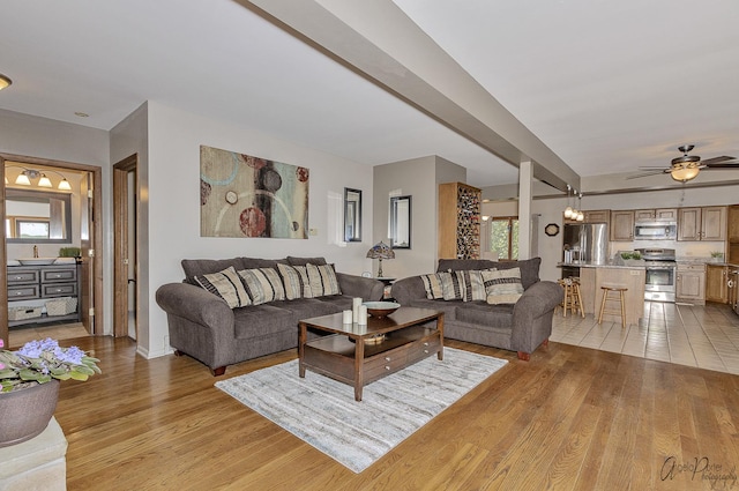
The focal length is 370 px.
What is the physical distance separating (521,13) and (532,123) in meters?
2.22

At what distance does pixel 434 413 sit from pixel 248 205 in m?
3.19

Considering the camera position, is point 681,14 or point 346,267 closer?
point 681,14

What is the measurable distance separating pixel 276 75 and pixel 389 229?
11.3 ft

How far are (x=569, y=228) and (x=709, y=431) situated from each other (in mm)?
6733

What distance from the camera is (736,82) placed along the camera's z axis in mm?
3105

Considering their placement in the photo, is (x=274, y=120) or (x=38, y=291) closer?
(x=274, y=120)

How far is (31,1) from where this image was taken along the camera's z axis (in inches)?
82.0

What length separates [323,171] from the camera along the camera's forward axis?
17.9ft

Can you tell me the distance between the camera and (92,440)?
210cm

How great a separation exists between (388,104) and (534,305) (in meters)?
2.40

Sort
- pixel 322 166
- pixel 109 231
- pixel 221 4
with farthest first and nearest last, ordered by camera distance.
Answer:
pixel 322 166 → pixel 109 231 → pixel 221 4

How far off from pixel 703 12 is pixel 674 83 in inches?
45.8

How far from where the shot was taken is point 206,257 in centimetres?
408

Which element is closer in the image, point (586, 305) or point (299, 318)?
point (299, 318)

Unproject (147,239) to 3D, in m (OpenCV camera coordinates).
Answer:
(-2.17, -0.06, 3.58)

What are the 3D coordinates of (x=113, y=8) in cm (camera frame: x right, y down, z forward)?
(-150, -138, 214)

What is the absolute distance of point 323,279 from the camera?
14.9 ft

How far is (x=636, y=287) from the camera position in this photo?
5328 mm

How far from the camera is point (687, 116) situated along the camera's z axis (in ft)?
12.8

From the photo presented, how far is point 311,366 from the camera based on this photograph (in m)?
2.89

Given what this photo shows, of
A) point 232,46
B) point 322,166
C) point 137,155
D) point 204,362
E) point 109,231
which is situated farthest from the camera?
point 322,166

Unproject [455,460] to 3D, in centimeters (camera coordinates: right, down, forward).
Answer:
(46, 114, 195)
